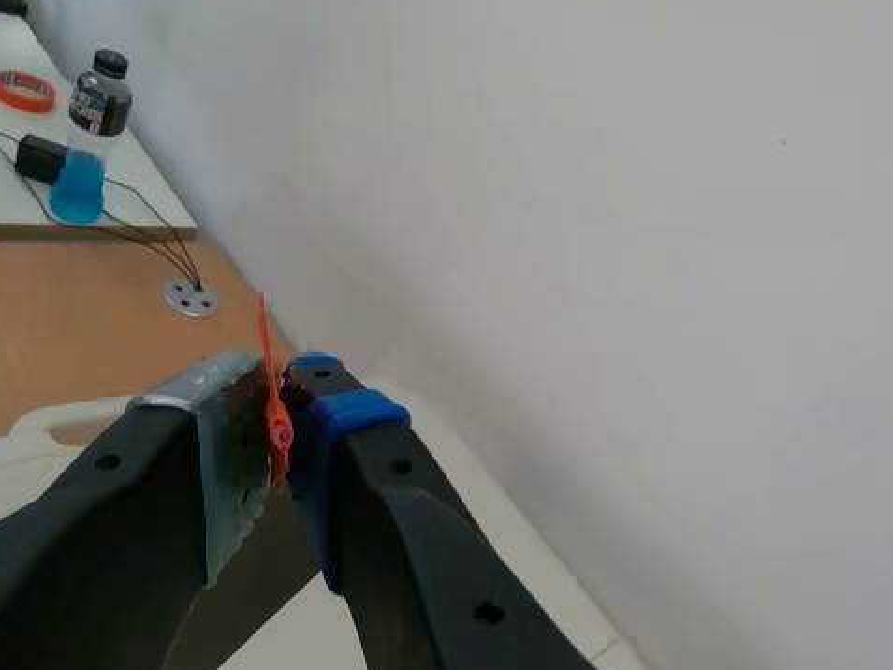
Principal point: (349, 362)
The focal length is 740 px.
Query: Relative to the camera, where is the bottle? Axes are x right, y down, z forward; units are m.
Result: (-0.292, -0.310, 0.862)
Query: Give me the signed offset of the blue solution from the camera along each of the axes x right, y down, z forward, in m.
Result: (-0.355, -0.220, 0.956)
